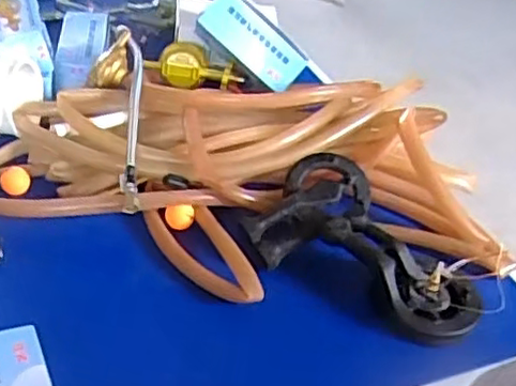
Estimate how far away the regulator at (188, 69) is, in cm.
120.1
